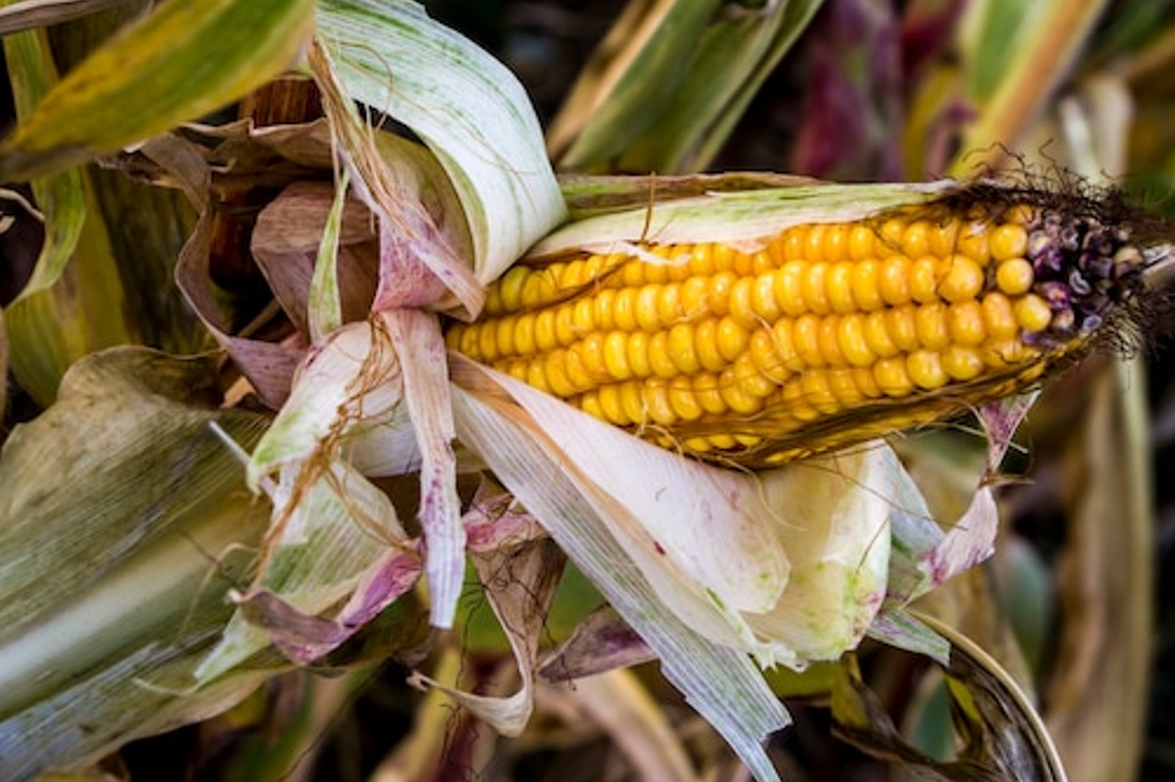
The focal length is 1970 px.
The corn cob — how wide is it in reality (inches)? About 1.9 in.
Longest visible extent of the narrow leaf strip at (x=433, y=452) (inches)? My estimate is 2.8 in.
